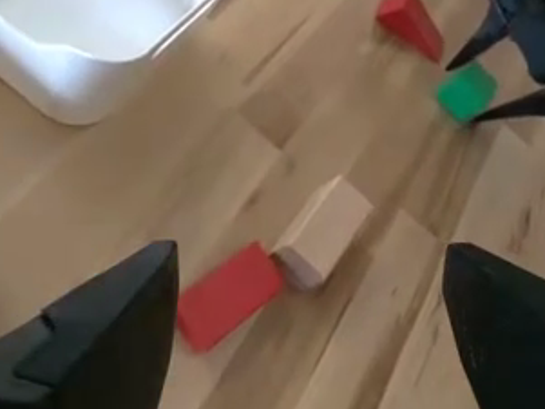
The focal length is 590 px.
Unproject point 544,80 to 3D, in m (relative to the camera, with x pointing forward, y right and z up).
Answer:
(0.372, 0.174, 0.080)

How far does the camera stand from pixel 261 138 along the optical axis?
1.227 ft

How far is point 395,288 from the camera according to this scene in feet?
1.243

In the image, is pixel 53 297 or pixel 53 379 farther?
pixel 53 297

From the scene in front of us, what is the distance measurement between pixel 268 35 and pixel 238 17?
0.025 metres

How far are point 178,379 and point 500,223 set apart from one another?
271 mm

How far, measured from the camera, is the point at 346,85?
424 mm

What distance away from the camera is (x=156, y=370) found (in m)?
0.091

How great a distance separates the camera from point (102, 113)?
0.317m

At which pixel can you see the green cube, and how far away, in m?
[468, 95], 0.455 m

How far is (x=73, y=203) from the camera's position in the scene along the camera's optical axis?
0.307m

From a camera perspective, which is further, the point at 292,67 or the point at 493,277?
the point at 292,67

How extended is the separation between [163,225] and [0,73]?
0.118m

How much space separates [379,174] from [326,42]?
10.7 centimetres

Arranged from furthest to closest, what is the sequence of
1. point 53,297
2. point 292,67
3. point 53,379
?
1. point 292,67
2. point 53,297
3. point 53,379

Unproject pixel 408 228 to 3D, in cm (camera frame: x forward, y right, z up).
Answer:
(40.2, 9.2, -1.6)

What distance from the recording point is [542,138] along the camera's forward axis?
0.504 m

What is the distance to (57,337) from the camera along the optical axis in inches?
2.71
